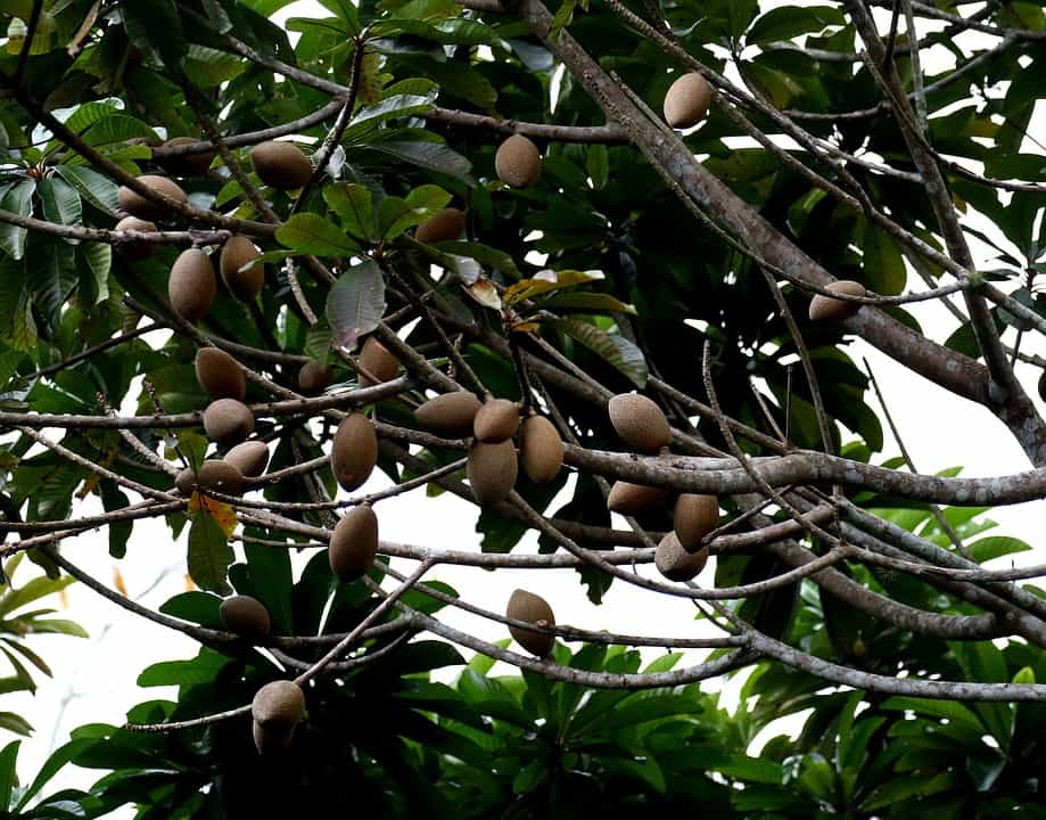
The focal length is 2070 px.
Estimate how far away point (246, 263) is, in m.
3.84
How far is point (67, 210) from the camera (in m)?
4.59
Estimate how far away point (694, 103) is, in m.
4.51
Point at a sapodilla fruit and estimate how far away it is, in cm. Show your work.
Pixel: (354, 451)
Endpoints: (348, 489), (359, 413)
Span in pixels = sqrt((359 - 348)^2 + (489 - 413)^2) = 77 px
Physical span: about 13.5 cm
Depth = focal length * physical span / span in pixels = 2070 * 13.5 / 77 = 362.9 cm
